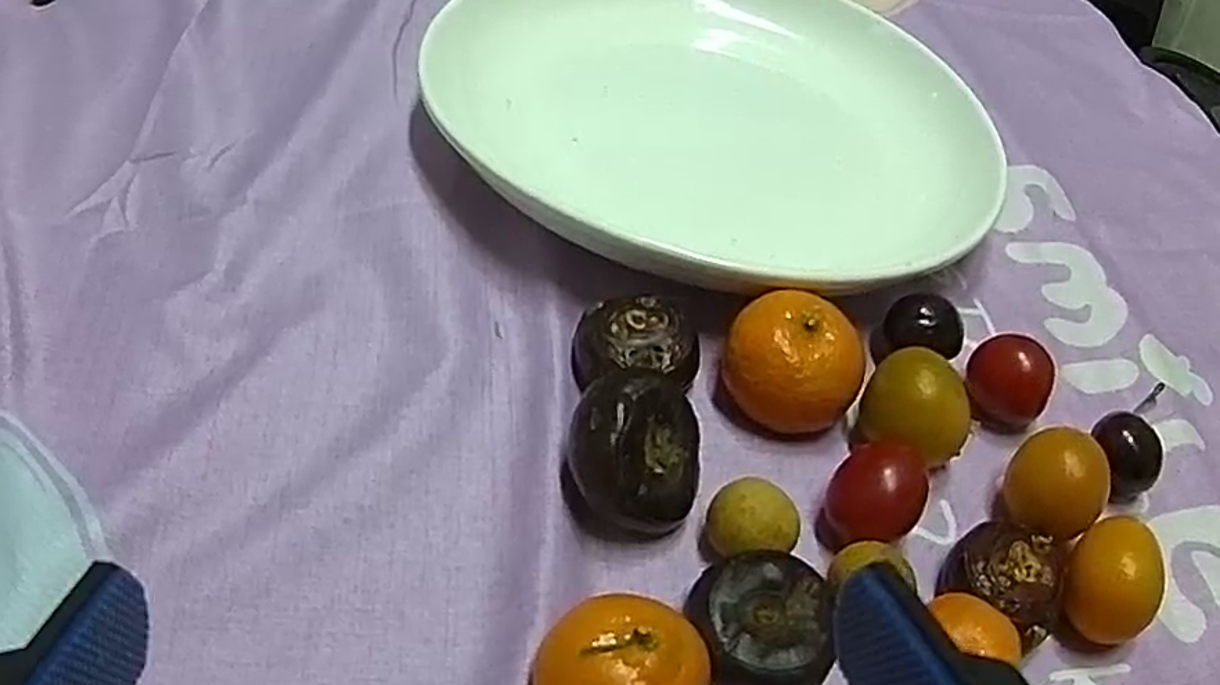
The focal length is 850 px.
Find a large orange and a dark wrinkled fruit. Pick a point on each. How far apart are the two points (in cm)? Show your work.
Large orange: pixel (622, 673), depth: about 16.8 cm
Dark wrinkled fruit: pixel (637, 442), depth: about 21.9 cm
Offset in the image plane: about 4.4 cm
Depth offset = 21.9 - 16.8 = 5.1 cm
Straight-line distance = sqrt(offset in the image plane^2 + depth offset^2) = sqrt(4.4^2 + 5.1^2) = 6.7 cm
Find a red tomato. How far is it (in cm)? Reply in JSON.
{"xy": [875, 498], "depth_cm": 21.3}
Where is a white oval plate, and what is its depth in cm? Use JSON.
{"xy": [713, 123], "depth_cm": 36.0}
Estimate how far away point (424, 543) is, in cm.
22.4
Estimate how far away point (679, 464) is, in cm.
22.5
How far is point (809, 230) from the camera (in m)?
0.311
